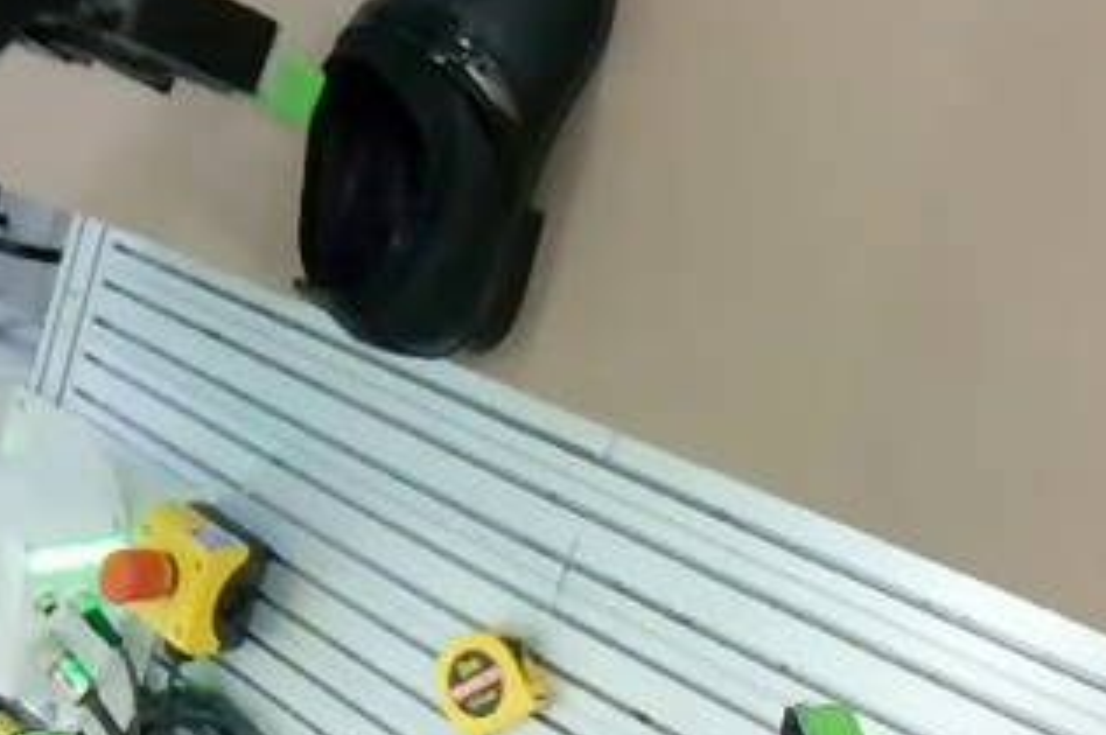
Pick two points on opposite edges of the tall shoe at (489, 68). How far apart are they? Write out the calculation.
Real span ≈ 10.2 cm
Endpoints: (350, 23), (576, 97)
Span in pixels = √((576 - 350)² + (97 - 23)²) = 238 px
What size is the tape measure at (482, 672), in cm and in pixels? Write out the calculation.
Real span ≈ 5.6 cm
Endpoints: (466, 638), (509, 725)
Span in pixels = √((509 - 466)² + (725 - 638)²) = 97 px
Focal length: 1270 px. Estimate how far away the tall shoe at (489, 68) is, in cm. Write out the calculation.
Distance = focal length × real span / span in pixels = 1270 × 10.2 / 238 = 54.4 cm
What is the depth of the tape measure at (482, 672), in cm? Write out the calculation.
Distance = focal length × real span / span in pixels = 1270 × 5.6 / 97 = 73.3 cm
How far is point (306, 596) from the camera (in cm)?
82.8
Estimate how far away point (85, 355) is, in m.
0.98
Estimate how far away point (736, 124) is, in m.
0.50
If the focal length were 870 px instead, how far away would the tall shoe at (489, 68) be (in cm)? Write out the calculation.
Distance = focal length × real span / span in pixels = 870 × 10.2 / 238 = 37.3 cm
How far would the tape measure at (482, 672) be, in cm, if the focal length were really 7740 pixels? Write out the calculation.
Distance = focal length × real span / span in pixels = 7740 × 5.6 / 97 = 446.8 cm
